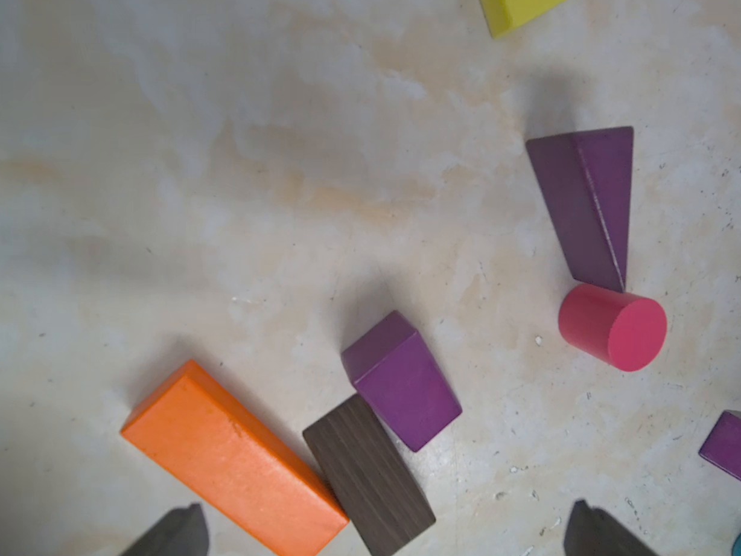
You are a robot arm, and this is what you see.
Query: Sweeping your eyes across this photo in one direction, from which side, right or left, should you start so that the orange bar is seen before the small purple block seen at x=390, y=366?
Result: Left.
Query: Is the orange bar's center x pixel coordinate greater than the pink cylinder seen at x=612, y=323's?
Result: No.
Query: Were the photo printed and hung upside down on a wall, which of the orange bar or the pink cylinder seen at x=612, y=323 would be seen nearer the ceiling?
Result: The orange bar.
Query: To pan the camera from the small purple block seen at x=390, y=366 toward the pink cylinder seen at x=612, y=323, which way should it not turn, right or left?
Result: Left.
